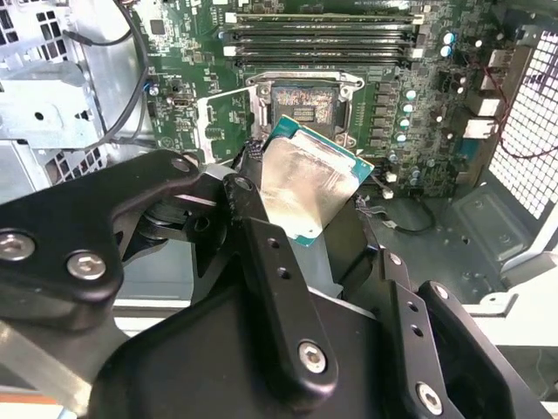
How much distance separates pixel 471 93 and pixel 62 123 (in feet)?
1.061

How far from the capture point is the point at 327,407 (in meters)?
0.061

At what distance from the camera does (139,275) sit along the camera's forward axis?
273 millimetres

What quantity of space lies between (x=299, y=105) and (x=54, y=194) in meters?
0.262

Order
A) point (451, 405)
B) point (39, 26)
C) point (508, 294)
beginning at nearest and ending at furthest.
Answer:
1. point (451, 405)
2. point (508, 294)
3. point (39, 26)

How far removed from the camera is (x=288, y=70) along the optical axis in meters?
0.293

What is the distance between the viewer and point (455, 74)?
28.9 cm

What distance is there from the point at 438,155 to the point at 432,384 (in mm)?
309

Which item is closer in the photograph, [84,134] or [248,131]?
[84,134]

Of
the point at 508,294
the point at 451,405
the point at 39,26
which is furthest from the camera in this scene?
the point at 39,26

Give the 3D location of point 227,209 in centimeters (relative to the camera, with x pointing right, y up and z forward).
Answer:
(-1.5, 0.0, 10.3)

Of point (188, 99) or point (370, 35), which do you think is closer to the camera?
point (370, 35)

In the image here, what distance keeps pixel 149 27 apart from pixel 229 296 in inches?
10.93

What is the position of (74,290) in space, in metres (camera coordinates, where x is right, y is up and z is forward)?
(-0.033, -0.013, 0.056)

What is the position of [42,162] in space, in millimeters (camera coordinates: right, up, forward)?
(-183, 35, 267)

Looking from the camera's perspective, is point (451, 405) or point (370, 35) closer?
point (451, 405)

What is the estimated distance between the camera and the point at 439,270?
285 millimetres

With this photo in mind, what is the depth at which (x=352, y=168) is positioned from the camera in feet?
0.465

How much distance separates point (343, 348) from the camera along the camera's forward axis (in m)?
0.076

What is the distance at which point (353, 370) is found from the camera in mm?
72

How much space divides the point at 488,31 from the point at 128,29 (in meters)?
0.294

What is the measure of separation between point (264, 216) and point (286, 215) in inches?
2.17

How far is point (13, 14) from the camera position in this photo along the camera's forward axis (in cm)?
23.7
